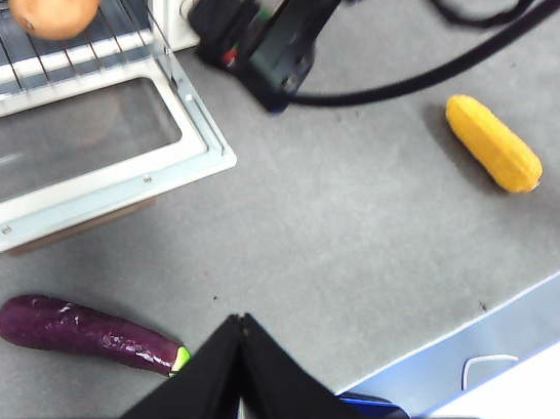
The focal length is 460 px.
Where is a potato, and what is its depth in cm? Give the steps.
Location: (55, 9)
Opposite edges: (11, 14), (95, 14)
Apparent span = 95 - 11 = 84 px
Actual span: about 6.9 cm
Depth = focal length * actual span / apparent span = 460 * 6.9 / 84 = 37.8 cm
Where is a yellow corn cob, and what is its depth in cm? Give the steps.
Location: (493, 144)
Opposite edges: (447, 99), (534, 187)
Apparent span = sqrt((534 - 447)^2 + (187 - 99)^2) = 124 px
Actual span: about 13.6 cm
Depth = focal length * actual span / apparent span = 460 * 13.6 / 124 = 50.5 cm
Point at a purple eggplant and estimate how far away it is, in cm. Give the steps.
Location: (89, 332)
Opposite edges: (89, 355), (98, 310)
Apparent span = sqrt((98 - 89)^2 + (355 - 310)^2) = 46 px
Actual span: about 3.6 cm
Depth = focal length * actual span / apparent span = 460 * 3.6 / 46 = 36.0 cm
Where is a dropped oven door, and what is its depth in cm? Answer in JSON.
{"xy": [58, 142], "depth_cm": 47.0}
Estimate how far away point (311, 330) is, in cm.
43.7
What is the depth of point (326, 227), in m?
0.48
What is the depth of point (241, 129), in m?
0.51
